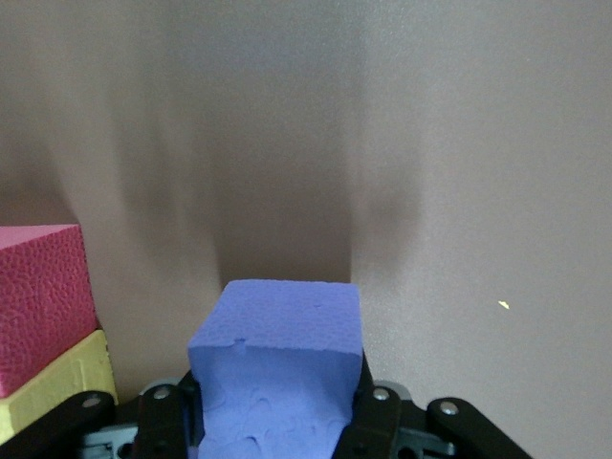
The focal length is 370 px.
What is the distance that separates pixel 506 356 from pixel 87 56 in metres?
0.25

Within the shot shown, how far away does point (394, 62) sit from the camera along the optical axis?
16.2 cm

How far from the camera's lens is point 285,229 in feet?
0.60

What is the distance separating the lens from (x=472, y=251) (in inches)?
6.98

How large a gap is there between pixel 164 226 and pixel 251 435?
0.11 metres

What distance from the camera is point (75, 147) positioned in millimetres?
182

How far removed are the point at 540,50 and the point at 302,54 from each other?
0.10 metres

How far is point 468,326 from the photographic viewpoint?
0.19 m

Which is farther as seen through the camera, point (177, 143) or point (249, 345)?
point (177, 143)

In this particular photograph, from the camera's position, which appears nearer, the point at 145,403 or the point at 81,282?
the point at 145,403

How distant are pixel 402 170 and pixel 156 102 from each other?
4.71 inches

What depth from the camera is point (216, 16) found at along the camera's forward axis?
0.536 feet

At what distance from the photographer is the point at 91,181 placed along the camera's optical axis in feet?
0.61

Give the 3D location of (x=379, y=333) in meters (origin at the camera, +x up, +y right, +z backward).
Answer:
(-0.051, 0.036, -0.191)

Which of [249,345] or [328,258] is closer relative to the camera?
[249,345]

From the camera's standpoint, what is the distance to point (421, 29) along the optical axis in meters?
0.16

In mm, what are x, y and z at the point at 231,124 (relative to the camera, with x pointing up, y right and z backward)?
(51, -36, -173)

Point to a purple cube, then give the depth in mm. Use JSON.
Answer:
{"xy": [277, 369], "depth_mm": 117}
